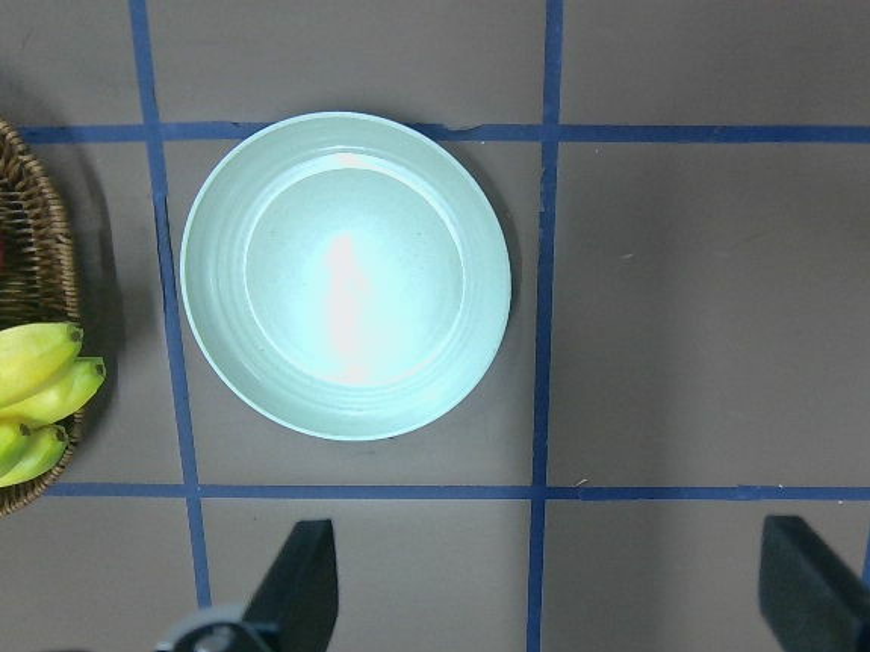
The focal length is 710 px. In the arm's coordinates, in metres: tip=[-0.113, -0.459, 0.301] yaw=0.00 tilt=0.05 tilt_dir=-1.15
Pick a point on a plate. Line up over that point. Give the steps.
Plate: pixel (348, 273)
Where the gripper would land: (515, 303)
Error right in the picture ≈ -0.103 m
Error up in the picture ≈ 0.021 m
Picture right, in the arm's axes = (cos(yaw), sin(yaw)) = (cos(0.00), sin(0.00)) = (1.000, 0.000)
Picture up, in the arm's axes = (-sin(yaw), cos(yaw)) = (0.000, 1.000)
Move = error right · picture right + error up · picture up = -0.103 · (1.000, 0.000) + 0.021 · (0.000, 1.000) = (-0.103, 0.021) m
Goal = tip + move = (-0.113, -0.459) + (-0.103, 0.021) = (-0.216, -0.438) m
Distance to move = √((-0.103)² + 0.021²) = 0.105 m
Lined up before moving (within 0.02 m)? 0.105 ≥ 0.02, so no
